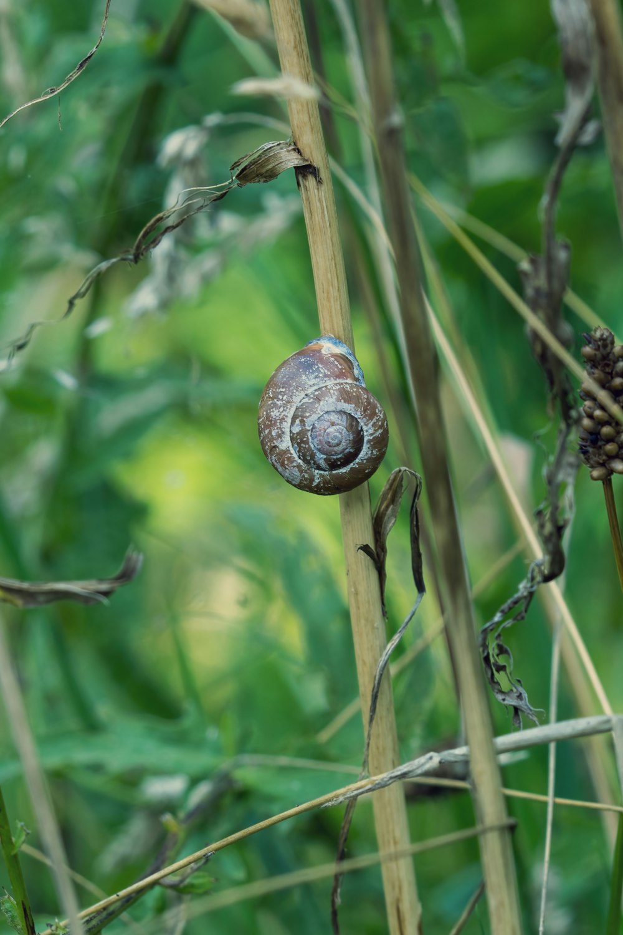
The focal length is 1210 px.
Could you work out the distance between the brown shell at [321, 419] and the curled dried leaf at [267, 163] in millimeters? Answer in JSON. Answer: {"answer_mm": 36}
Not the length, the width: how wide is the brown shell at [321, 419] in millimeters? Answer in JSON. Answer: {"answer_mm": 18}
